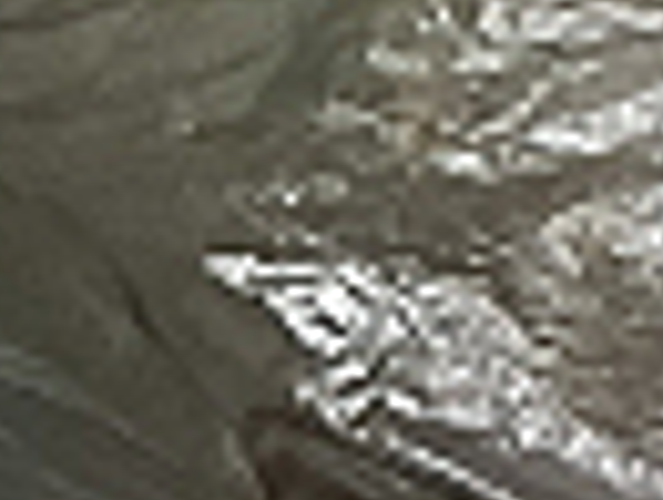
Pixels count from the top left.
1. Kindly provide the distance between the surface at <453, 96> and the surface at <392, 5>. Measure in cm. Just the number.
1.6
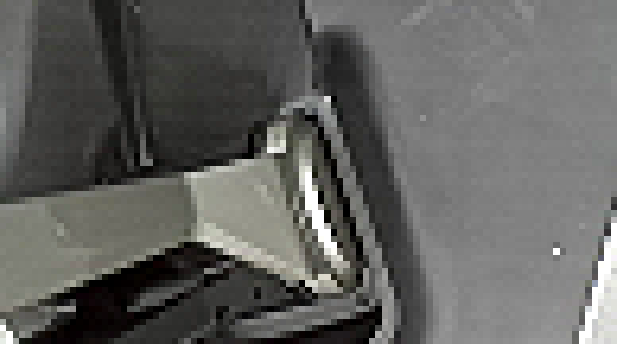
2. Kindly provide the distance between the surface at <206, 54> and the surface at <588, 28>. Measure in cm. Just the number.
29.1
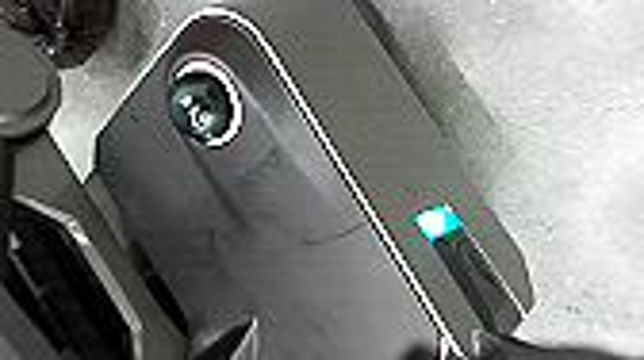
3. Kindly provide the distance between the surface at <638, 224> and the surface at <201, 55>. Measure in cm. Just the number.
48.8
